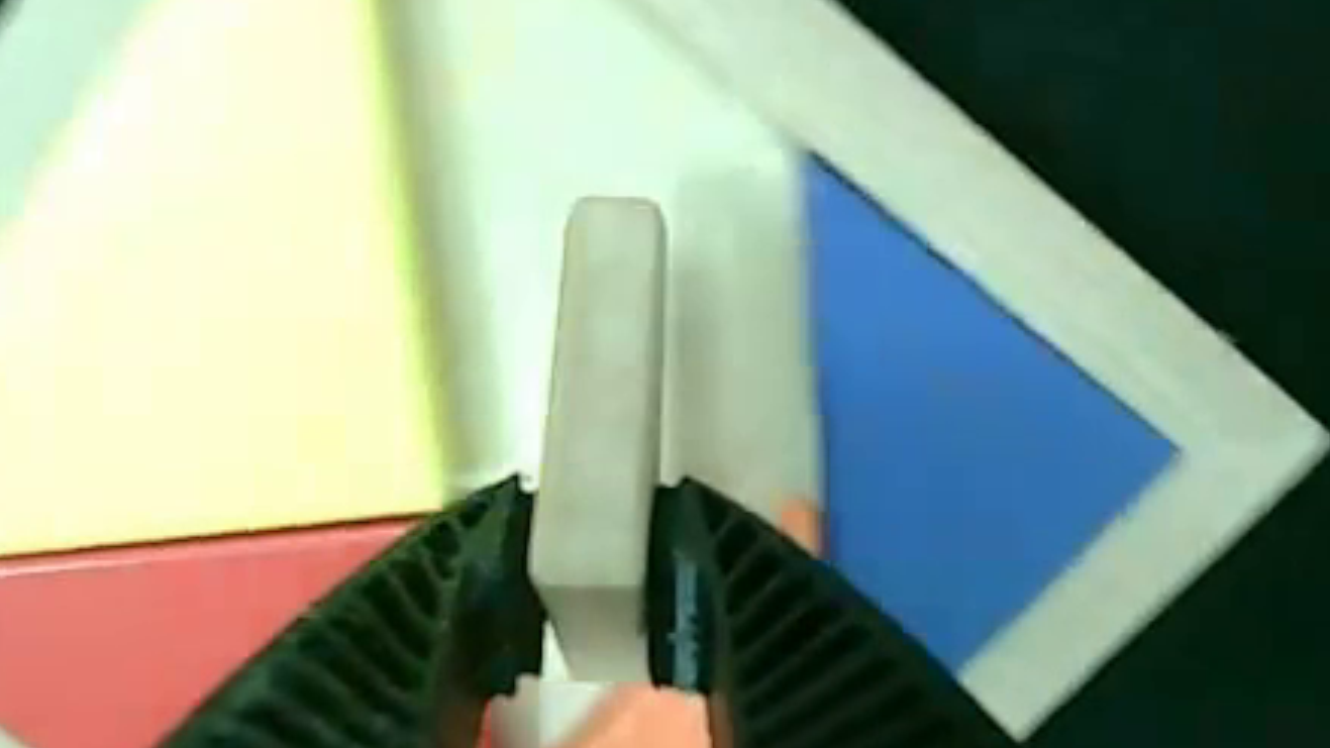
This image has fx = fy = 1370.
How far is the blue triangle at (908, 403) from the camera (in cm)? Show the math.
Actual size ≈ 2.7 cm
Opposite edges: (824, 502), (994, 305)
Size in pixels = √((994 − 824)² + (502 − 305)²) = 260 px
Depth = focal length × actual size ÷ size in pixels = 1370 × 2.7 ÷ 260 = 14.2 cm
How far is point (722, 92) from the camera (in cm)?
13.5
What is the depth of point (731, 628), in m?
0.108
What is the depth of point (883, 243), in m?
0.136
